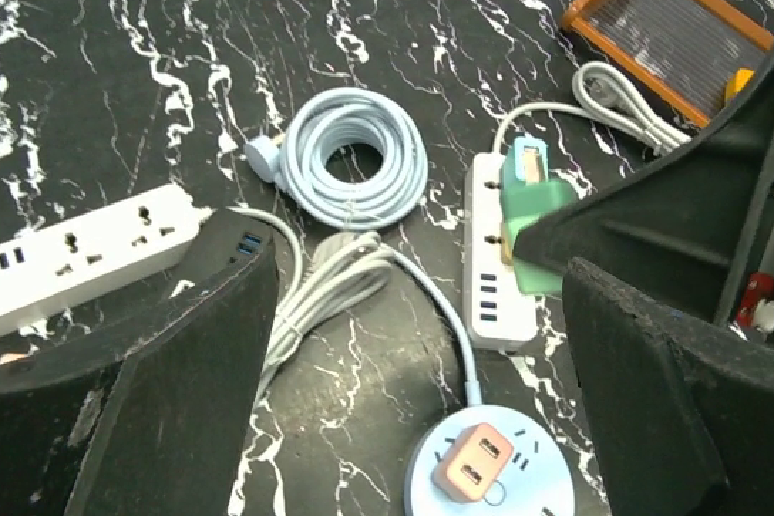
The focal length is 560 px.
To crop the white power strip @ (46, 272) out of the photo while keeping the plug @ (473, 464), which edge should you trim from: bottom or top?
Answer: top
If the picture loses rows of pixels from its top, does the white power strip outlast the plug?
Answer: no
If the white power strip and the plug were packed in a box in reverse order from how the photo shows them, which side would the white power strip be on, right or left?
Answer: right
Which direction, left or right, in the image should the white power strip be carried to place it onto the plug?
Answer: right
